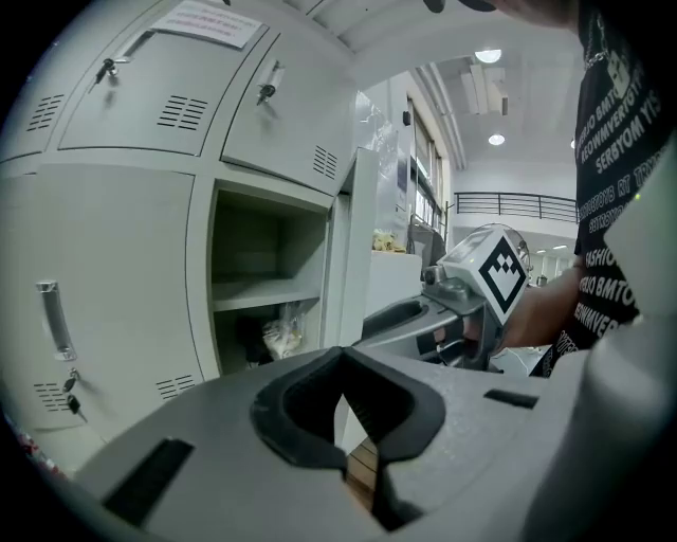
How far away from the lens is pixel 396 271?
51.5 centimetres

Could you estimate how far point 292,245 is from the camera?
0.585m

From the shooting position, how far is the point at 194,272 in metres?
0.189

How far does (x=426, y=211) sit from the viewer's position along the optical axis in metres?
3.342

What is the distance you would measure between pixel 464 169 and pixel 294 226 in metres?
7.378

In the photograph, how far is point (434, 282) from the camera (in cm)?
16.7

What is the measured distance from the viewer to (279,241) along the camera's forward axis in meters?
0.660

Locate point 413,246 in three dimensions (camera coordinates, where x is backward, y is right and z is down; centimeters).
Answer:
(-178.9, 87.4, -28.5)

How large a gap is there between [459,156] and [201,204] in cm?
715.5

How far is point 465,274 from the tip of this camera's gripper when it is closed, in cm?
11.4

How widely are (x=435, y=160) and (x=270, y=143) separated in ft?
19.082

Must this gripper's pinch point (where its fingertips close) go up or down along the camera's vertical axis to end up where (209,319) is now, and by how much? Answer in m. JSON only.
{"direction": "down", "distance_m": 0.027}

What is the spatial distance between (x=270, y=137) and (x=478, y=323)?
1.281 feet

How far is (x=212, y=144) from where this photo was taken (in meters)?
0.168

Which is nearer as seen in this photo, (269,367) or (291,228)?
(269,367)

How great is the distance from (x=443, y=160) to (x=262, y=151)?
21.444 feet

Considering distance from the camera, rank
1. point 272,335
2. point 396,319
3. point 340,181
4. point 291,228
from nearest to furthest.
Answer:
point 396,319 < point 340,181 < point 272,335 < point 291,228

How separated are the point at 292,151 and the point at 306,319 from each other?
438 mm

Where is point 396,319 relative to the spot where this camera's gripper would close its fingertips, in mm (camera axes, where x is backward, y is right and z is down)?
(-72, 60, 6)

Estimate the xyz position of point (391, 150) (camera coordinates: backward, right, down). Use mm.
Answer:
(-666, 260, -593)

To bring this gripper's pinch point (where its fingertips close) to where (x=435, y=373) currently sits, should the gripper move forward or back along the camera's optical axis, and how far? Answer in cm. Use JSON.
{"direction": "back", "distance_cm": 5.2}

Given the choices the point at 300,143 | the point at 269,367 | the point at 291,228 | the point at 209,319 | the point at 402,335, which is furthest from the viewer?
the point at 291,228

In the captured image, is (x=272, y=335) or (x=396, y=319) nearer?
(x=396, y=319)

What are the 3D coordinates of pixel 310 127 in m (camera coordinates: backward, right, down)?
(-0.275, -0.063, -0.308)

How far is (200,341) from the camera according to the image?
0.655 ft

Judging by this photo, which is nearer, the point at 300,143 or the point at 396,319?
the point at 396,319

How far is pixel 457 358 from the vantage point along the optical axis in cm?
13.5
